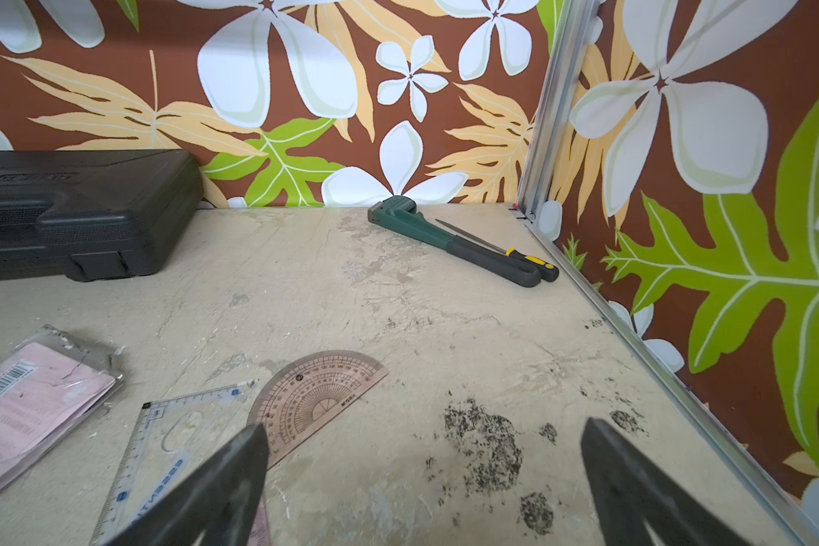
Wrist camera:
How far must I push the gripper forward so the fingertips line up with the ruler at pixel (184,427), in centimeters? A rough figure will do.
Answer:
7
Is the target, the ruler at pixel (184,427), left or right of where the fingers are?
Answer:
left
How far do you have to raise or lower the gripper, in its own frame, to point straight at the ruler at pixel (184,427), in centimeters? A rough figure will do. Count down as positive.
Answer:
9
